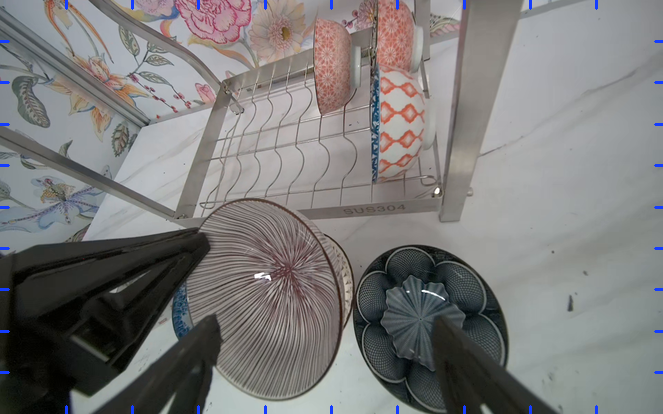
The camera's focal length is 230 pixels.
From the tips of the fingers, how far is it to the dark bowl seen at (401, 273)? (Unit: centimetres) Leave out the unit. 16.2
